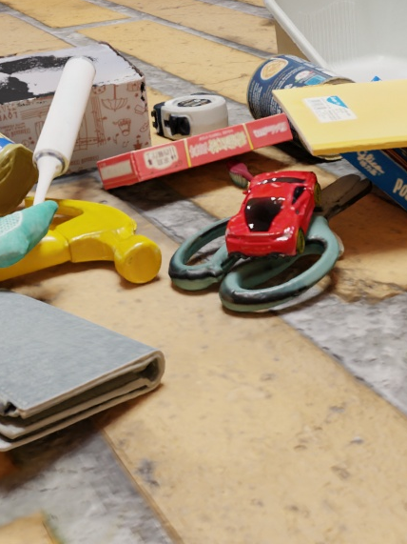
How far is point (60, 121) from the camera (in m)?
0.633
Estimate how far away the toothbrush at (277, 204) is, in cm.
66.2
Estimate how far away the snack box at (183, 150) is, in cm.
74.0
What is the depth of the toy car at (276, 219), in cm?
57.1
